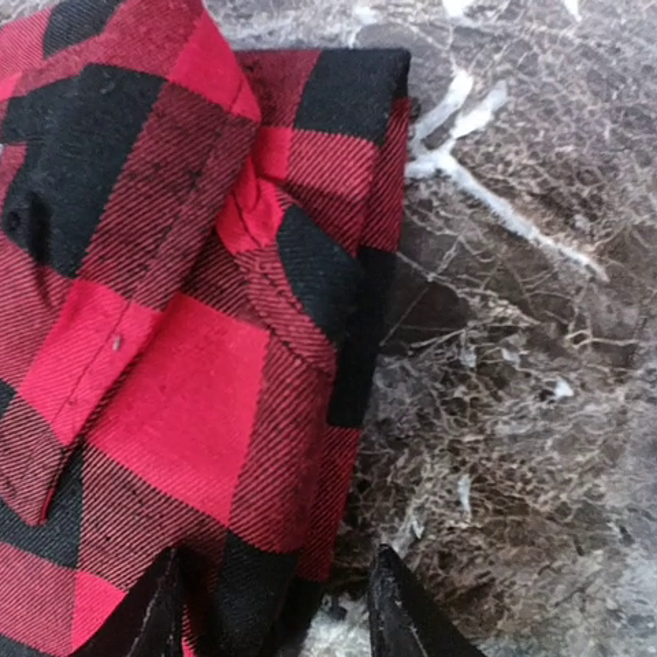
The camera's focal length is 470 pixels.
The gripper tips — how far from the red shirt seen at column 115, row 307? roughly 6.4 centimeters
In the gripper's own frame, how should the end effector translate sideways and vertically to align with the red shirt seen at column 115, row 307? 3.0 centimeters to the left, 5.4 centimeters up
